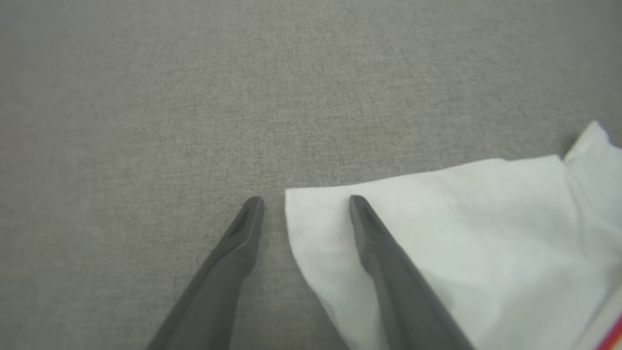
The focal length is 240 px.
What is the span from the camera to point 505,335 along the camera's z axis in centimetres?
8.3

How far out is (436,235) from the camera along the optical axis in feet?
0.323

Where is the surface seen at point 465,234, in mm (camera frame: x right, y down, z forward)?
(64, 21, 98)

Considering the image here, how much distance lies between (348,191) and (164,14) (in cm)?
18.3

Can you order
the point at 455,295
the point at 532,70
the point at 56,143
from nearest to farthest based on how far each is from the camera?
the point at 455,295 → the point at 56,143 → the point at 532,70

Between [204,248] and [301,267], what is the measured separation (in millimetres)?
40

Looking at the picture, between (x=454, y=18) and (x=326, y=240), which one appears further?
(x=454, y=18)

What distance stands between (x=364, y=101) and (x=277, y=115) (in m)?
0.046

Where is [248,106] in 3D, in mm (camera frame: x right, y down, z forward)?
(-33, -41, 124)

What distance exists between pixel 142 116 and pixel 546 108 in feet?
0.719

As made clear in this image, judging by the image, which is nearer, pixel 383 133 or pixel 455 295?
pixel 455 295

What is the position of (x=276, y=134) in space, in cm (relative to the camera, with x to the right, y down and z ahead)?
(-1.7, -2.5, 11.7)

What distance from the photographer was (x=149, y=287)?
0.090m

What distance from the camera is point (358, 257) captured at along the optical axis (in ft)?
0.312

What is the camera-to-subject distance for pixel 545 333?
83 millimetres

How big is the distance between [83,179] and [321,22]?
16.3 centimetres

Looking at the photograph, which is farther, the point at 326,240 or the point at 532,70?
the point at 532,70

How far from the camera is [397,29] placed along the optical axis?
154 mm

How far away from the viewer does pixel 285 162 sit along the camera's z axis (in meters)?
0.111

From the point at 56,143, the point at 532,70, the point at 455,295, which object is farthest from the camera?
the point at 532,70

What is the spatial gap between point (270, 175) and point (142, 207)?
57mm

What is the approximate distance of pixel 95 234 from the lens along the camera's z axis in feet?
0.320

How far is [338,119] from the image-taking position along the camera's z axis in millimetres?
121
